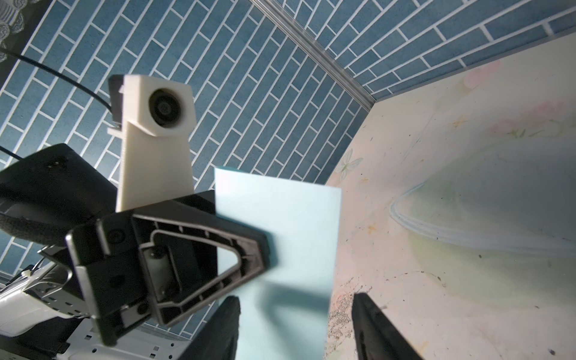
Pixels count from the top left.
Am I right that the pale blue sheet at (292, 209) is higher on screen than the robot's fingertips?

yes

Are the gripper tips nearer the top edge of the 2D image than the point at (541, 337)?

yes

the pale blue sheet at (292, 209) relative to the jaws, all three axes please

right 0.0 centimeters / up 4.0 centimeters / forward 1.2 centimeters

